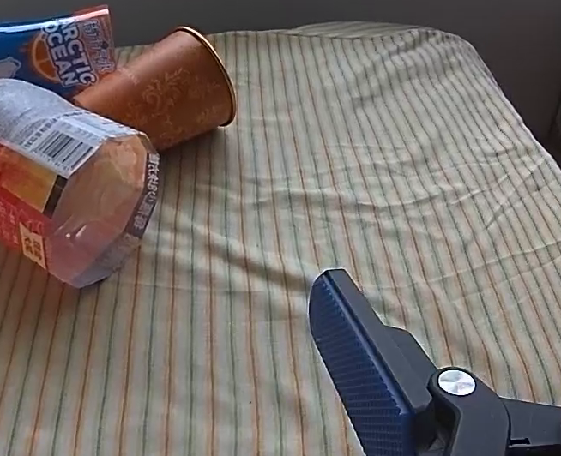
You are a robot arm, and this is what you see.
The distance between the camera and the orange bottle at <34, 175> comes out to 20.3 cm.
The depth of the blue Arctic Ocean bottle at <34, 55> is 32.9 cm.
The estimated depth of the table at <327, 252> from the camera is 27.6 cm.
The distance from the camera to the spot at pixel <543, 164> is 33.3 cm.
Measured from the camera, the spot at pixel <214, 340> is 23.8 cm away.
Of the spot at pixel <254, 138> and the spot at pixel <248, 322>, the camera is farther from the spot at pixel <254, 138>.
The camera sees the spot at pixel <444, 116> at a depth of 36.5 cm.
